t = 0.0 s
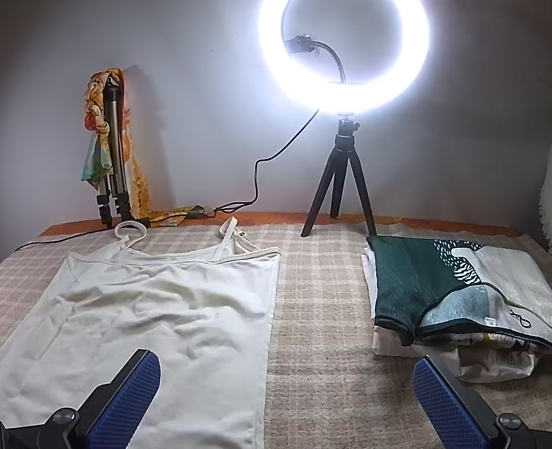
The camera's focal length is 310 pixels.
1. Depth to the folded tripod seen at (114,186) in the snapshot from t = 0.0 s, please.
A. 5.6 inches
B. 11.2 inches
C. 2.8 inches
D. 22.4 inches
D. 22.4 inches
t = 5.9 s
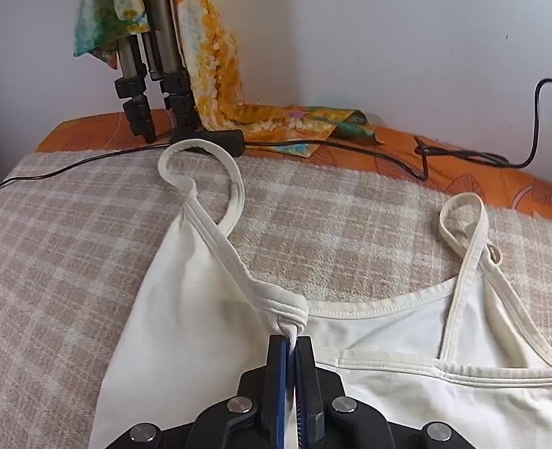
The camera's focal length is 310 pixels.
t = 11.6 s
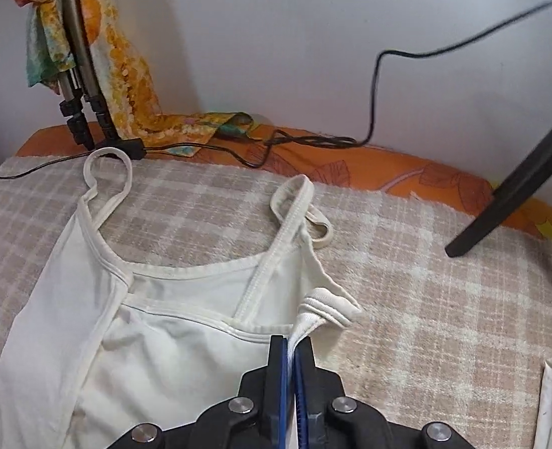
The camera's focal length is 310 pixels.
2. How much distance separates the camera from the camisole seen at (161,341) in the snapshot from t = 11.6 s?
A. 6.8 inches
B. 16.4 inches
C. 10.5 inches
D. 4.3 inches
A. 6.8 inches
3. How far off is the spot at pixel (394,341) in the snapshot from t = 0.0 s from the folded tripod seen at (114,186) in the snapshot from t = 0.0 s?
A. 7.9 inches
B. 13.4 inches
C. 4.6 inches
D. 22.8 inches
D. 22.8 inches
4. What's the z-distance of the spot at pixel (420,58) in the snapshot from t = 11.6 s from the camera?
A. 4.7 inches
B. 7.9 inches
B. 7.9 inches
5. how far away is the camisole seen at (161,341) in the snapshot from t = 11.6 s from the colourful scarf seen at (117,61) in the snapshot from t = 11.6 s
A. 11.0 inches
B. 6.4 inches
A. 11.0 inches
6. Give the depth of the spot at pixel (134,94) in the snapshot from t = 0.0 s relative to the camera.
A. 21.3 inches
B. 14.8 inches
A. 21.3 inches
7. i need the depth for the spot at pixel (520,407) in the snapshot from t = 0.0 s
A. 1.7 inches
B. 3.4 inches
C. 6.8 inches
C. 6.8 inches
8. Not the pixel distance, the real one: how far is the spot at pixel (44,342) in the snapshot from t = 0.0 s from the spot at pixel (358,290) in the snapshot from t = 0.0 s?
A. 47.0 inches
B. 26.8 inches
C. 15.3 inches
C. 15.3 inches
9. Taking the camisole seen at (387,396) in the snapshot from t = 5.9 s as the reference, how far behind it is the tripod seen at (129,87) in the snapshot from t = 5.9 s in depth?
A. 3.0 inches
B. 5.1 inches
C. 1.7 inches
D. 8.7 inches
B. 5.1 inches
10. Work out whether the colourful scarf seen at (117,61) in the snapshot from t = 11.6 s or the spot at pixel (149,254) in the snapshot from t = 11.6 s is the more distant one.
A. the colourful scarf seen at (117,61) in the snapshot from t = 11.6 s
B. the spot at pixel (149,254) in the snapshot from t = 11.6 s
A. the colourful scarf seen at (117,61) in the snapshot from t = 11.6 s
